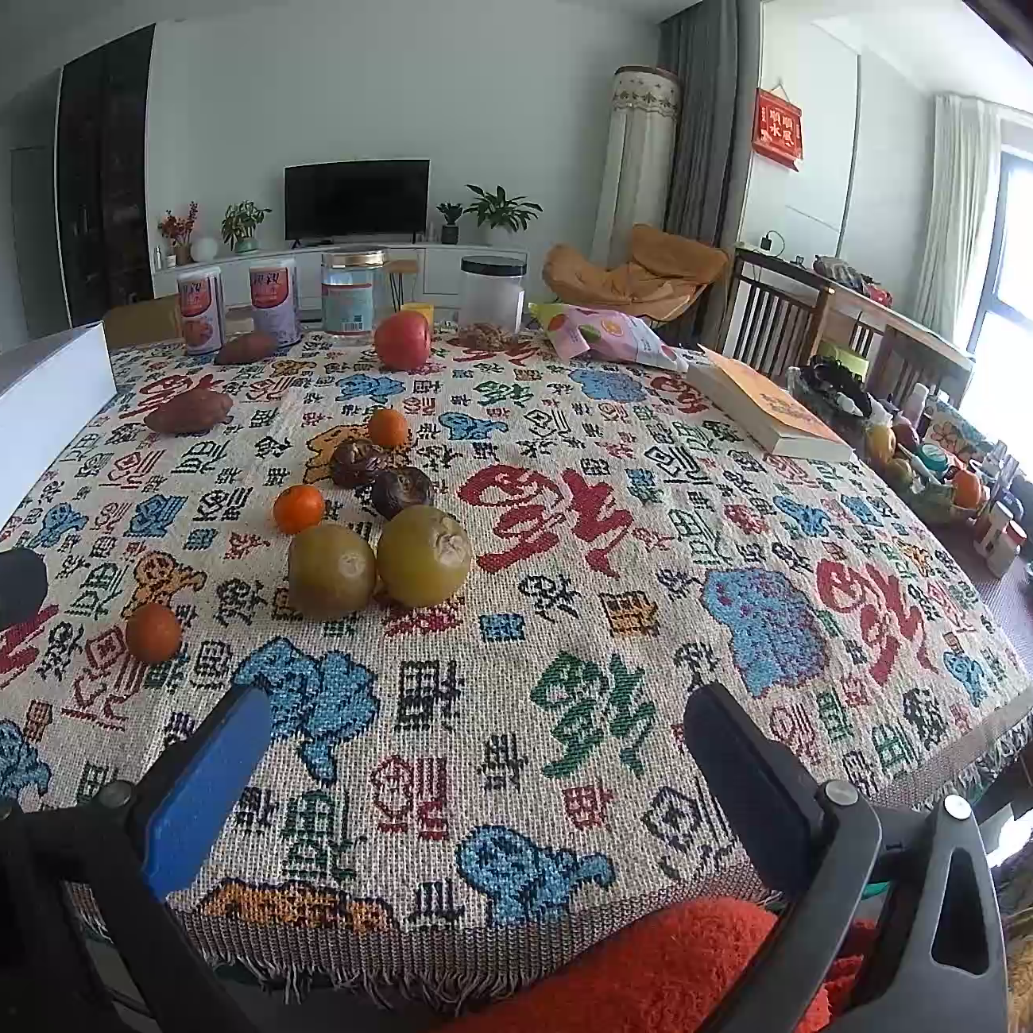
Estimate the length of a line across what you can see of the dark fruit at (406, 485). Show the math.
True size: about 3.9 cm
Opposite edges: (371, 500), (428, 477)
Size in pixels = sqrt((428 - 371)^2 + (500 - 477)^2) = 61 px
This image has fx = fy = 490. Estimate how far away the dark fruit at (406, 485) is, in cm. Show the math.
Distance from the camera = focal length * true size / size in pixels = 490 * 3.9 / 61 = 31.3 cm
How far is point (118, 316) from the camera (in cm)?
210.2
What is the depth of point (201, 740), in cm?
7.9
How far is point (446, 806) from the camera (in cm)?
17.8
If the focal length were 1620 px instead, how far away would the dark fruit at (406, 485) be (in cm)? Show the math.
Distance from the camera = focal length * true size / size in pixels = 1620 * 3.9 / 61 = 103.6 cm
